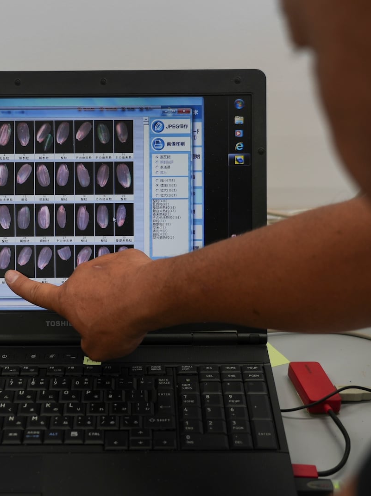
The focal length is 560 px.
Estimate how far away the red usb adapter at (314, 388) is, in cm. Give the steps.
Opposite edges: (296, 361), (327, 413)
True span ~ 7.4 cm
Apparent span = sqrt((327 - 296)**2 + (413 - 361)**2) = 61 px
Depth = focal length * true span / apparent span = 560 * 7.4 / 61 = 67.9 cm
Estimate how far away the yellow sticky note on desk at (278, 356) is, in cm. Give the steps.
Opposite edges: (266, 343), (289, 363)
True span ~ 4.1 cm
Apparent span = sqrt((289 - 266)**2 + (363 - 343)**2) = 30 px
Depth = focal length * true span / apparent span = 560 * 4.1 / 30 = 76.5 cm
